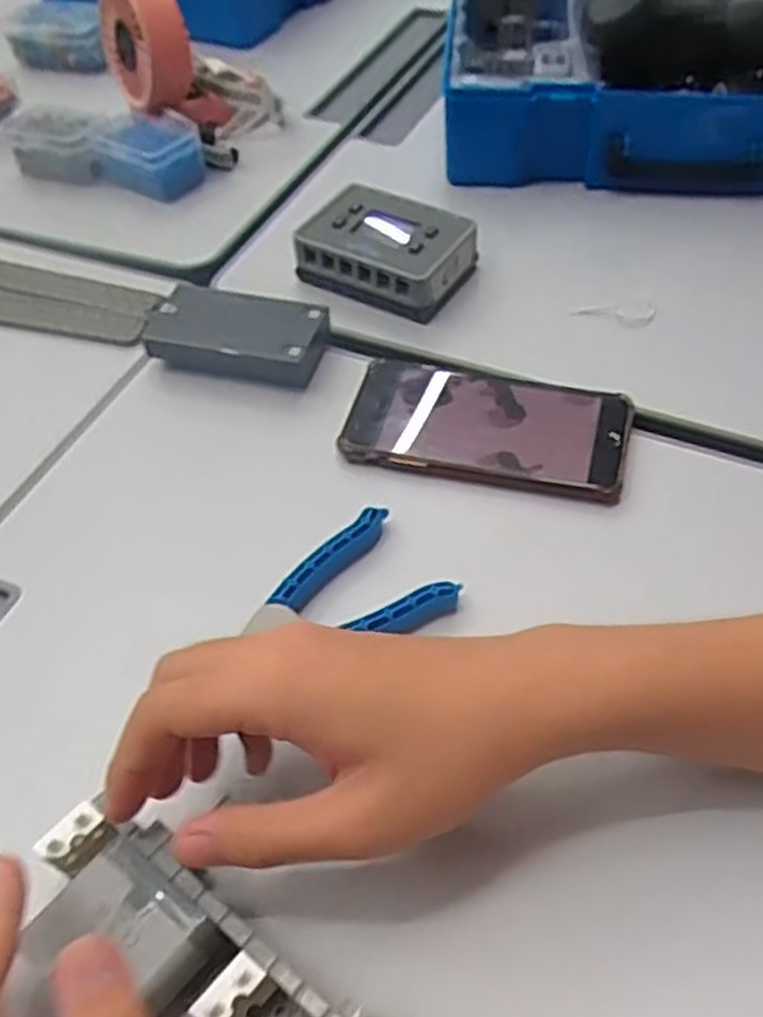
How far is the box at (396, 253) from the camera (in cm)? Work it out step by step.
Opposite edges: (298, 226), (464, 284)
True span across the view: about 11.6 cm
Apparent span = sqrt((464 - 298)^2 + (284 - 226)^2) = 176 px
Focal length: about 800 px
Depth = focal length * true span / apparent span = 800 * 11.6 / 176 = 52.7 cm
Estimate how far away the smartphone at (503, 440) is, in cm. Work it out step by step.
Opposite edges: (351, 408), (627, 451)
True span across the view: about 16.0 cm
Apparent span = sqrt((627 - 351)^2 + (451 - 408)^2) = 279 px
Depth = focal length * true span / apparent span = 800 * 16.0 / 279 = 45.9 cm
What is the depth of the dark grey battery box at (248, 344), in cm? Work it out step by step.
Opposite edges: (147, 321), (324, 352)
True span across the view: about 11.0 cm
Apparent span = sqrt((324 - 147)^2 + (352 - 321)^2) = 180 px
Depth = focal length * true span / apparent span = 800 * 11.0 / 180 = 48.9 cm
